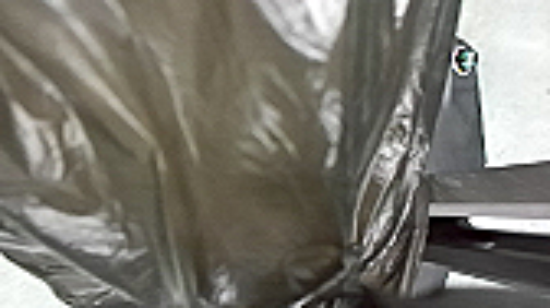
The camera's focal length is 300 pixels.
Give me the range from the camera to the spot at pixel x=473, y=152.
553 mm.
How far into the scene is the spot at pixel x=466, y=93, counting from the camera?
559 mm.
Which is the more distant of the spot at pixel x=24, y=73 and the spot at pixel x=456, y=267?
The spot at pixel x=456, y=267.
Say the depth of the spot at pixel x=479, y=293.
105 mm.
